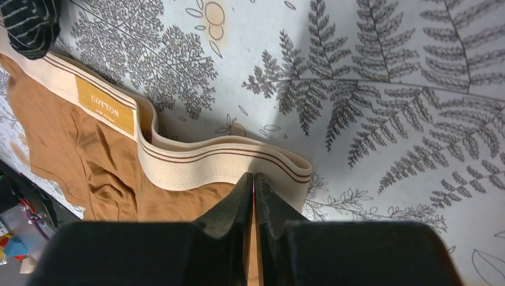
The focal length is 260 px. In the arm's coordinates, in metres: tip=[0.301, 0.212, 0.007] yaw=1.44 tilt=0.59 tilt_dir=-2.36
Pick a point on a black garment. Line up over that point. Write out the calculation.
Black garment: at (30, 15)
Spot straight below the gripper: (256, 174)
Error right in the picture ≈ -0.120 m
Error up in the picture ≈ 0.084 m
Picture right, in the arm's axes = (cos(yaw), sin(yaw)) = (cos(1.44), sin(1.44)) = (0.130, 0.991)
Picture up, in the arm's axes = (-sin(yaw), cos(yaw)) = (-0.991, 0.130)
Move = error right × picture right + error up × picture up = -0.120 × (0.130, 0.991) + 0.084 × (-0.991, 0.130) = (-0.099, -0.108) m
Target = tip + move = (0.301, 0.212) + (-0.099, -0.108) = (0.202, 0.104) m
Length of the move = √((-0.099)² + (-0.108)²) = 0.147 m
Already lined up (within 0.02 m)? 0.147 ≥ 0.02, so no
